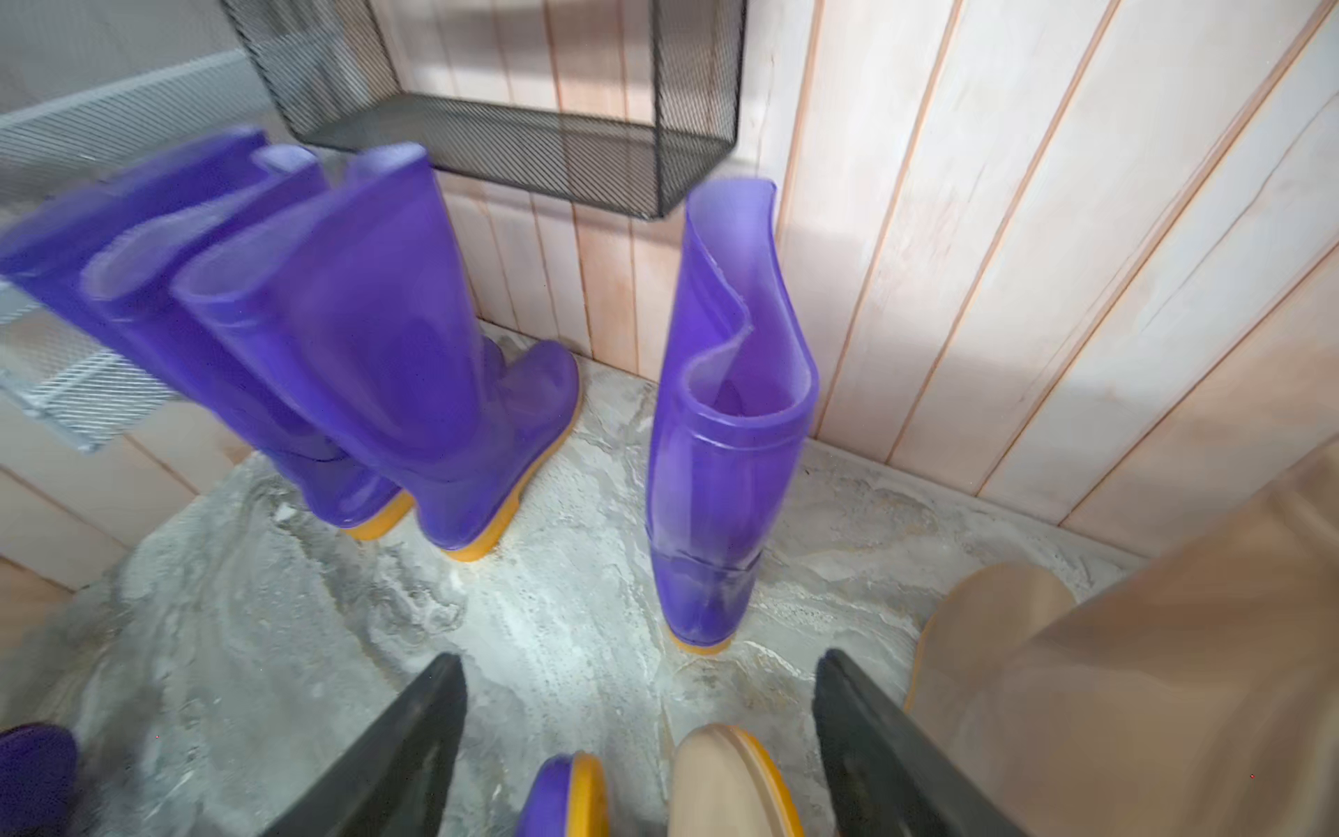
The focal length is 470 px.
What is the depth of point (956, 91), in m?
0.283
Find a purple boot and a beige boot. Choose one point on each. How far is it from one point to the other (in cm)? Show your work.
Purple boot: pixel (332, 294), depth ≈ 24.1 cm
Beige boot: pixel (727, 789), depth ≈ 23.5 cm
Difference across the image ≈ 30.9 cm
Depth difference = 24.1 − 23.5 = 0.6 cm
Total distance = √(difference across the image² + depth difference²) = √(30.9² + 0.6²) = 30.9 cm
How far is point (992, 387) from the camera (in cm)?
37.8
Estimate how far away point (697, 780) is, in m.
0.241
